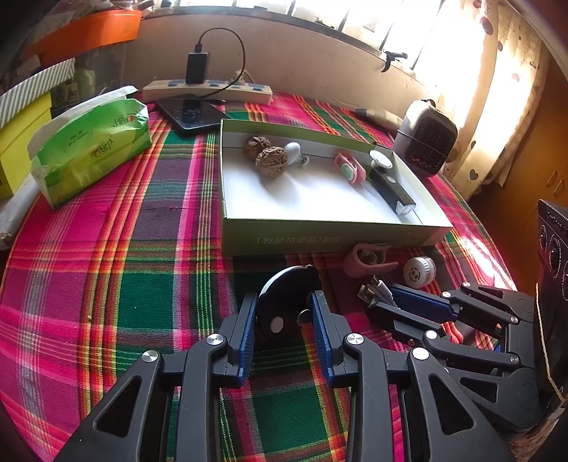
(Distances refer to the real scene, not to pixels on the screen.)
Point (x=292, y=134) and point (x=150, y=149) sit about 6.3 inches from each other.
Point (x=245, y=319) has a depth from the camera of 3.5 inches.
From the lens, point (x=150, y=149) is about 7.5 inches away.
